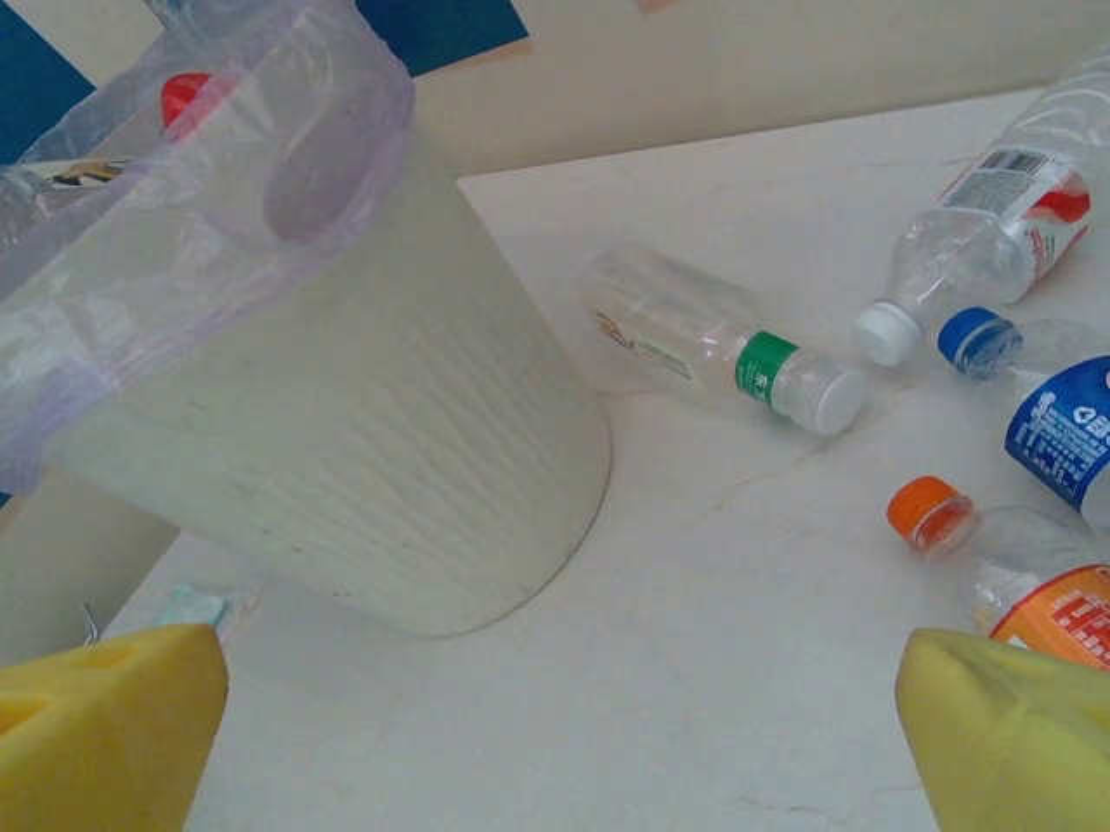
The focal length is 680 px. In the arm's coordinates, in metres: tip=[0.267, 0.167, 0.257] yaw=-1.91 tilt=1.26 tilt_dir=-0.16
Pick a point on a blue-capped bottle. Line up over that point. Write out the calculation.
Blue-capped bottle: at (1043, 371)
Where the gripper would land: below the picture
Error right in the picture ~ 0.127 m
Error up in the picture ~ 0.173 m
Picture right, in the arm's axes = (cos(yaw), sin(yaw)) = (cos(-1.91), sin(-1.91)) = (-0.333, -0.943)
Picture up, in the arm's axes = (-sin(yaw), cos(yaw)) = (0.943, -0.333)
Move = error right * picture right + error up * picture up = 0.127 * (-0.333, -0.943) + 0.173 * (0.943, -0.333) = (0.121, -0.177) m
Target = tip + move = (0.267, 0.167) + (0.121, -0.177) = (0.388, -0.010) m
Length of the move = sqrt(0.121**2 + (-0.177)**2) = 0.214 m
Already lined up (within 0.02 m)? 0.214 >= 0.02, so no
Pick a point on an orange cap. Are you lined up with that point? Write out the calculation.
Orange cap: at (927, 507)
Where the gripper would land: below the picture
Error right in the picture ~ 0.064 m
Error up in the picture ~ 0.130 m
Picture right, in the arm's axes = (cos(yaw), sin(yaw)) = (cos(-1.91), sin(-1.91)) = (-0.333, -0.943)
Picture up, in the arm's axes = (-sin(yaw), cos(yaw)) = (0.943, -0.333)
Move = error right * picture right + error up * picture up = 0.064 * (-0.333, -0.943) + 0.130 * (0.943, -0.333) = (0.101, -0.104) m
Target = tip + move = (0.267, 0.167) + (0.101, -0.104) = (0.368, 0.063) m
Length of the move = sqrt(0.101**2 + (-0.104)**2) = 0.145 m
Lined up (within 0.02 m)? 0.145 >= 0.02, so no
